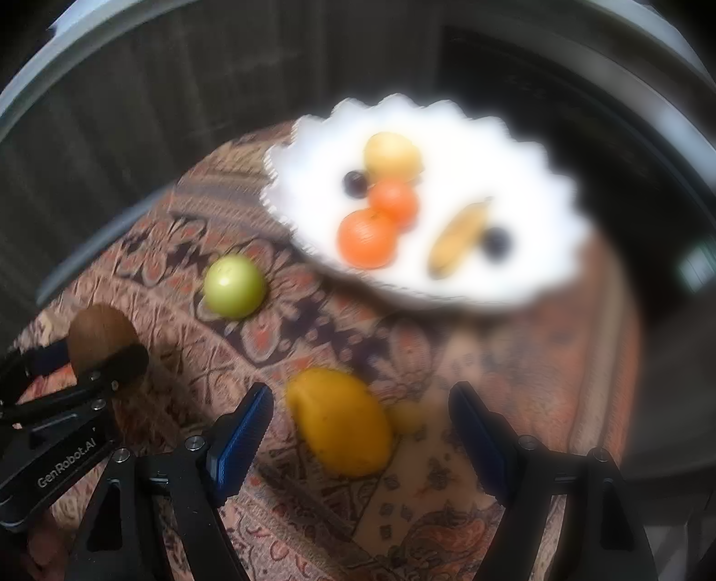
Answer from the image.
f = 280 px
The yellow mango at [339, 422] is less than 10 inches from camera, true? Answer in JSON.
{"answer": true}
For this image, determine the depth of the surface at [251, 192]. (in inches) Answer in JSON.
{"answer_in": 11.2}
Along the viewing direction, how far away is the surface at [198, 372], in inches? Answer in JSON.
{"answer_in": 7.1}
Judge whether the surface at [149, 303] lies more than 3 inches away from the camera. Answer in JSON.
{"answer": true}
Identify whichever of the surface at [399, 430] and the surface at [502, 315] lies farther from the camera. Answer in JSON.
{"answer": "surface at [502, 315]"}
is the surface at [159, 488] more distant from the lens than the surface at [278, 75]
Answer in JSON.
{"answer": false}
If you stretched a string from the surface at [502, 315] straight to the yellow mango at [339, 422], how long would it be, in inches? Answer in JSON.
{"answer_in": 6.0}
